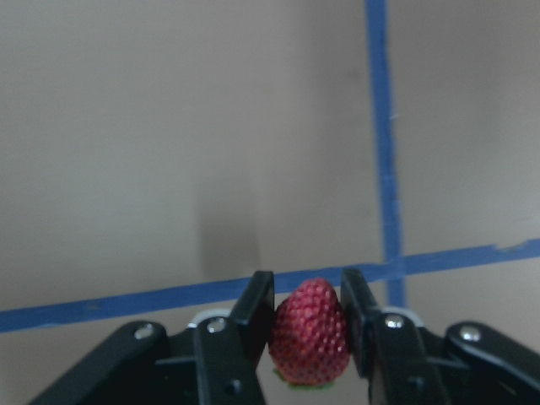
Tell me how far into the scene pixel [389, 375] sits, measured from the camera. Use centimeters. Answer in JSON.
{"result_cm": 8.4}
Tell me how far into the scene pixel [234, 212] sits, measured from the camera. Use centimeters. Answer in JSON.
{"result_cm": 16.6}
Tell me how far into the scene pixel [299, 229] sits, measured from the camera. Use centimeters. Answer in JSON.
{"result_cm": 17.2}
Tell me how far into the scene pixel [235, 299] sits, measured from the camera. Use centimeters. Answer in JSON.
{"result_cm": 17.1}
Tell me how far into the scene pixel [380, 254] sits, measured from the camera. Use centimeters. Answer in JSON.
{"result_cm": 18.2}
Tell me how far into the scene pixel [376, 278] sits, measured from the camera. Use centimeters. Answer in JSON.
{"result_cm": 18.3}
